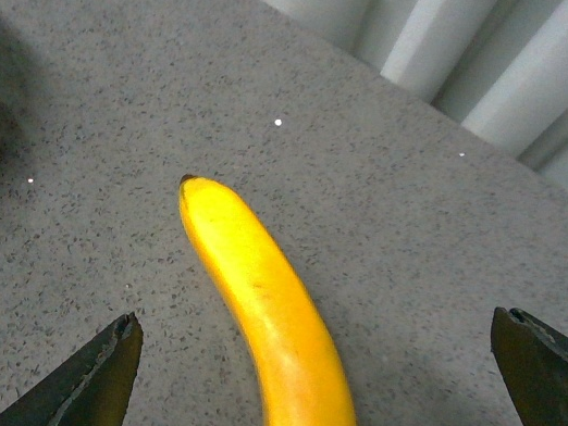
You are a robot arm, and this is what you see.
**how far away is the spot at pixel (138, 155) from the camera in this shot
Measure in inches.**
10.1 inches.

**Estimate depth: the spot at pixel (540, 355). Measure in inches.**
3.4 inches.

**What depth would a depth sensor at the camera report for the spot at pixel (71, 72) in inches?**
11.1 inches.

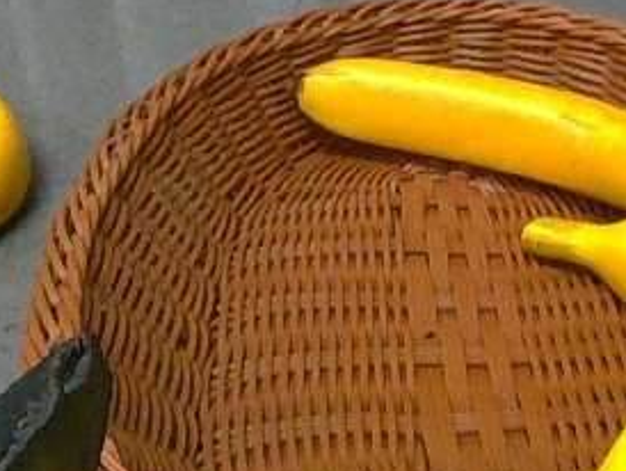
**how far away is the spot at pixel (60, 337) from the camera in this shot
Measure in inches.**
9.6 inches.

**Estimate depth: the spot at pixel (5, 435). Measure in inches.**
3.3 inches.

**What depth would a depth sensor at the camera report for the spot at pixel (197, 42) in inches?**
22.1 inches.

